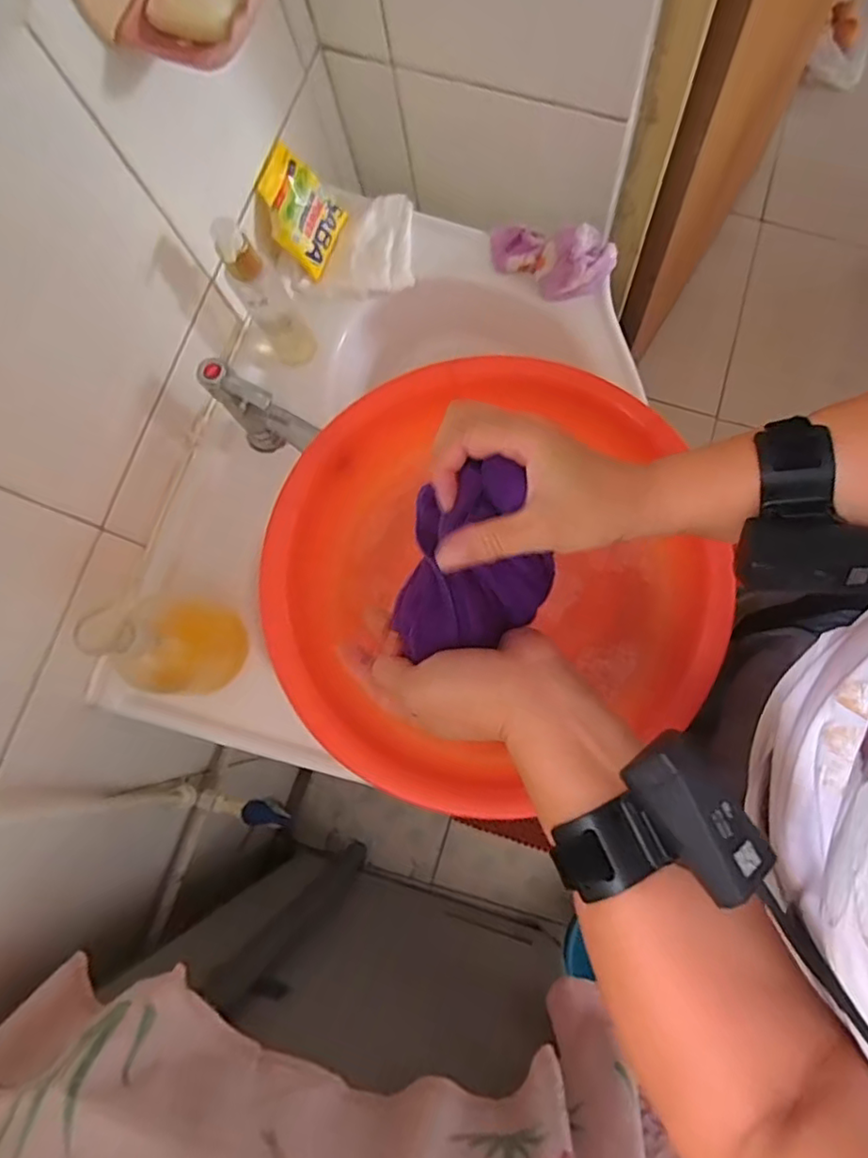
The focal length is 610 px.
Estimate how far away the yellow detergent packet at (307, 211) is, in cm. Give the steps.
Edges: (277, 141), (318, 281)
True size ≈ 15.0 cm
Apparent size = sqrt((318 - 277)^2 + (281 - 141)^2) = 146 px
Depth = focal length * true size / apparent size = 610 * 15.0 / 146 = 62.7 cm
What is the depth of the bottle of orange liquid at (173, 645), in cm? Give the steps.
Edges: (75, 643), (249, 643)
True size ≈ 14.4 cm
Apparent size = 249 - 75 = 174 px
Depth = focal length * true size / apparent size = 610 * 14.4 / 174 = 50.5 cm
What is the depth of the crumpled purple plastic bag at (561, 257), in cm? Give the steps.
Edges: (492, 264), (617, 260)
True size ≈ 13.4 cm
Apparent size = sqrt((617 - 492)^2 + (264 - 260)^2) = 125 px
Depth = focal length * true size / apparent size = 610 * 13.4 / 125 = 65.4 cm
